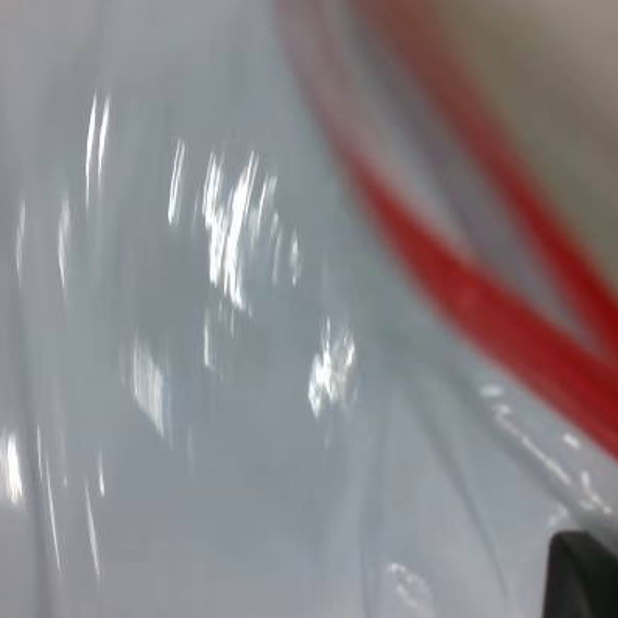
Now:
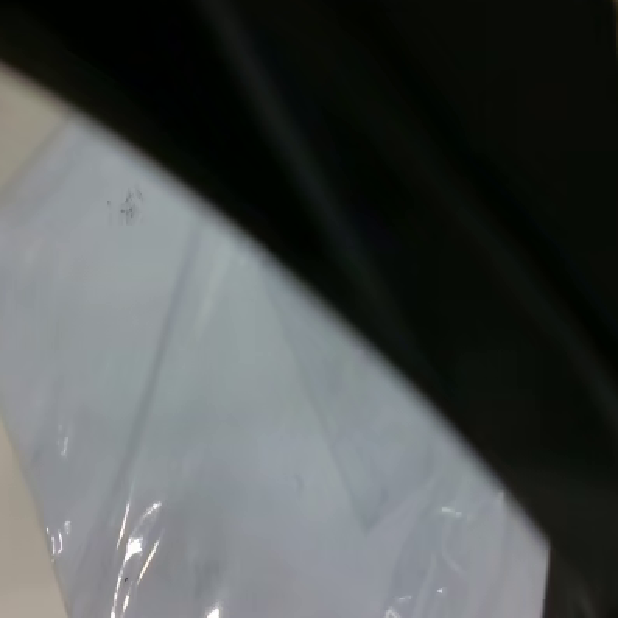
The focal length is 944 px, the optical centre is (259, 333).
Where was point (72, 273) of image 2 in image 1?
out of view
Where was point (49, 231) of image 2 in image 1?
out of view
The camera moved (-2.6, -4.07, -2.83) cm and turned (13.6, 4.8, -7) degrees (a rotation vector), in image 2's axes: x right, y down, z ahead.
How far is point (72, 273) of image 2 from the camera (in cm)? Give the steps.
Match in image 1: out of view, so can't triangulate
Estimated depth ≈ 34.0 cm
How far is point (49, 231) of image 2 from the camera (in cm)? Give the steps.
Match in image 1: out of view, so can't triangulate
Estimated depth ≈ 35.2 cm
